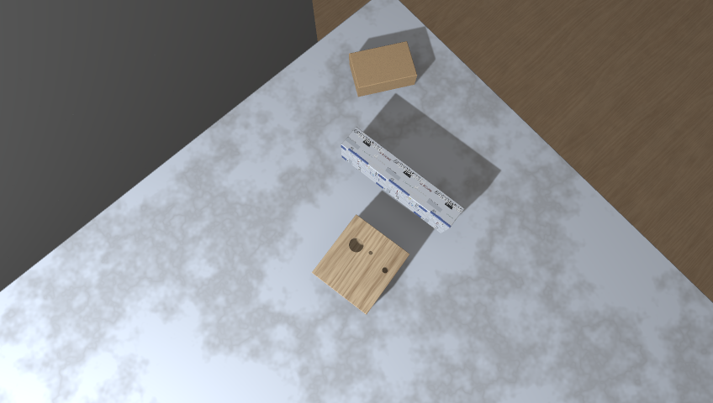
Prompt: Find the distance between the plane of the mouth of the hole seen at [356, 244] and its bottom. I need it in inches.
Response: 0.4 in

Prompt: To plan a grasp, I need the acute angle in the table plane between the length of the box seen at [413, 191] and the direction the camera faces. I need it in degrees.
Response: 55 deg

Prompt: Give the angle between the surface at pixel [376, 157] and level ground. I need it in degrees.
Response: 0 deg

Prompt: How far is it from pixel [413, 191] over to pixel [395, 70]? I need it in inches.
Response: 7.2 in

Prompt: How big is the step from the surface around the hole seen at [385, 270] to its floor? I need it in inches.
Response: 0.5 in

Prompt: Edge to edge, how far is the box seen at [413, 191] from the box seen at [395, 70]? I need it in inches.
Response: 2.6 in

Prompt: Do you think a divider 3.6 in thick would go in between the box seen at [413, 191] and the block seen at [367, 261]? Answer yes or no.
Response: No

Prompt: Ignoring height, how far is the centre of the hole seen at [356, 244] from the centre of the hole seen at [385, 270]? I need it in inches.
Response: 1.9 in

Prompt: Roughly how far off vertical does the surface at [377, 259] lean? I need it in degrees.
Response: 90 deg

